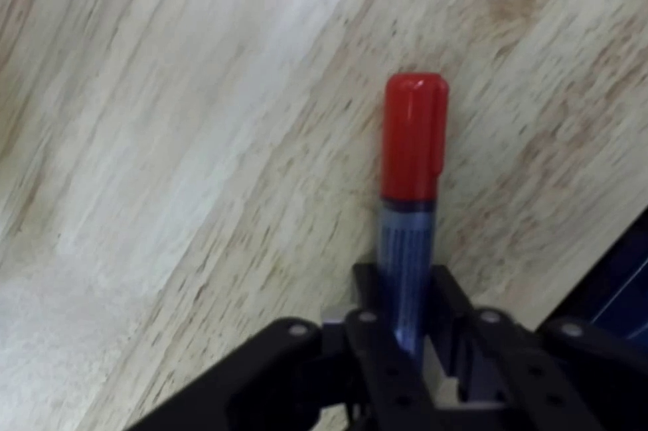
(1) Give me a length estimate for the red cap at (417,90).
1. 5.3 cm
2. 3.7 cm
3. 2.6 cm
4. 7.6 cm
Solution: 2
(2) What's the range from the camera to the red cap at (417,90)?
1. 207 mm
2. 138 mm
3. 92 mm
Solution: 2
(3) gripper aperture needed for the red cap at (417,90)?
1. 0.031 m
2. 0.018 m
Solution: 2
